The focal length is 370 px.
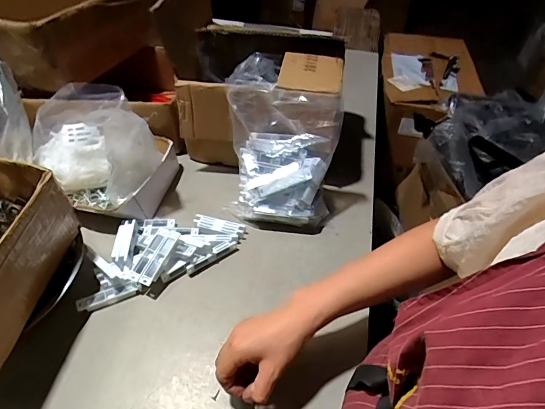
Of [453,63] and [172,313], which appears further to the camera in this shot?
[453,63]

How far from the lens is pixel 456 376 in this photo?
229mm

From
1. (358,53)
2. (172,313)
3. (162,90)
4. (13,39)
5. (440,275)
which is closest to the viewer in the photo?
(440,275)

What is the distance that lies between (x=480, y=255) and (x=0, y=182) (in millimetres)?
614

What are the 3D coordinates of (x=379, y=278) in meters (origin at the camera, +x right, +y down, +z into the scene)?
(0.132, 0.091, 0.460)

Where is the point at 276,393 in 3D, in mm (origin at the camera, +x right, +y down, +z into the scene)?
(5, 247, 490)

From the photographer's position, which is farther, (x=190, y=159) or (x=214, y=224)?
(x=190, y=159)

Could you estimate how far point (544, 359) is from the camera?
199 millimetres

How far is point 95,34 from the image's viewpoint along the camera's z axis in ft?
2.536

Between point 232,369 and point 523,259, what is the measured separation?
322 mm

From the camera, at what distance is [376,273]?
46.4 centimetres

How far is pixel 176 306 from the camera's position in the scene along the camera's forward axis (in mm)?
579

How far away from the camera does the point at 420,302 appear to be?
1.057 ft

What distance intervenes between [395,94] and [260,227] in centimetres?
70.9

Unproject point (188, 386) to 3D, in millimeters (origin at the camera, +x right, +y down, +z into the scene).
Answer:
(-113, 242, 499)

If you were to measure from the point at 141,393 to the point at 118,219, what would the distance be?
295 mm

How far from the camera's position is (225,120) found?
0.685 m

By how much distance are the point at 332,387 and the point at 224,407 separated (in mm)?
142

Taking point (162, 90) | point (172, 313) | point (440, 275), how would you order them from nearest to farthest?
point (440, 275), point (172, 313), point (162, 90)

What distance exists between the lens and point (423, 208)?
1076mm

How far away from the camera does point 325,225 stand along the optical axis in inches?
27.47

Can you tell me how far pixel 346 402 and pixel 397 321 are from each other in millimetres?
129

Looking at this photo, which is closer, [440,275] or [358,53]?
[440,275]
